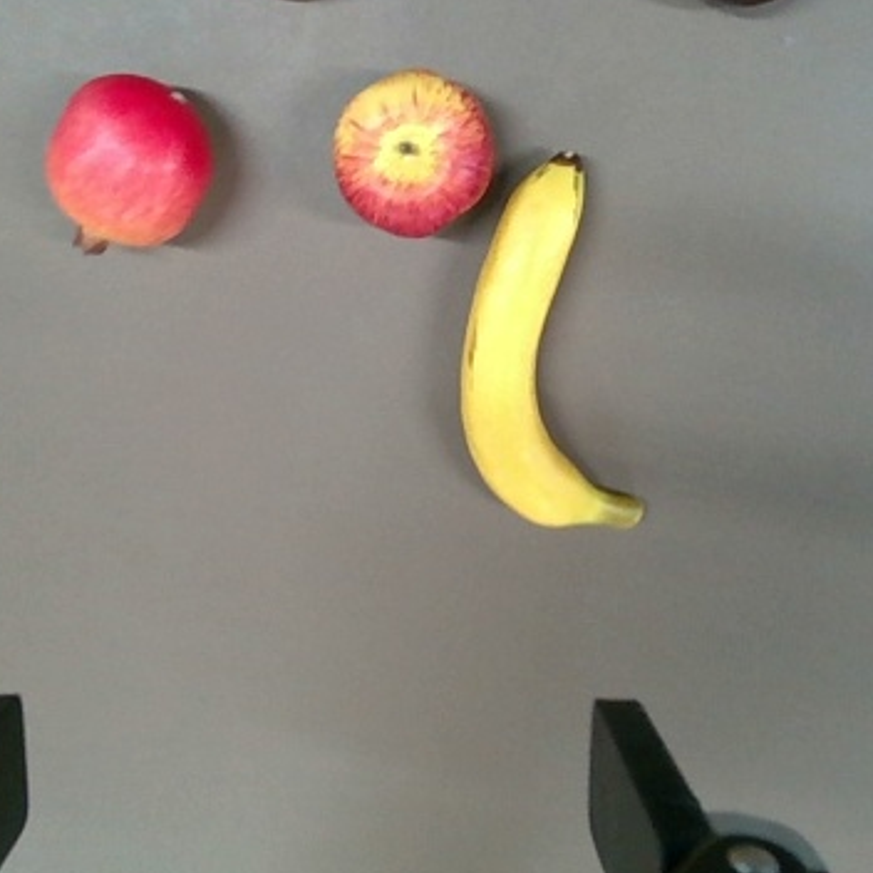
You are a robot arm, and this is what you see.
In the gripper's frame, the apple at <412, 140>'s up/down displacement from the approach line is 145 millimeters up.
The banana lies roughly 325 millimeters from the fingertips.
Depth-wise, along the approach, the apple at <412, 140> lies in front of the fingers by 263 millimeters.
